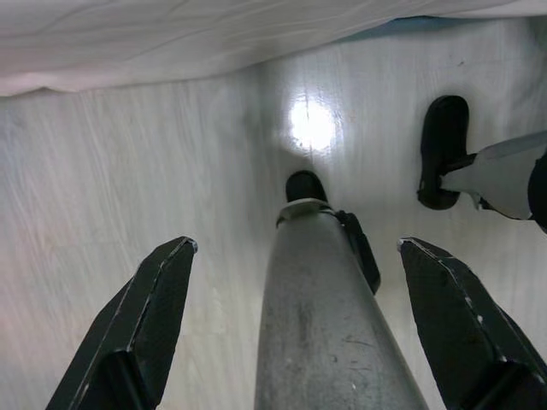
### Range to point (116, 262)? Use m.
around 0.67 m

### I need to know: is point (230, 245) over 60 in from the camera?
no

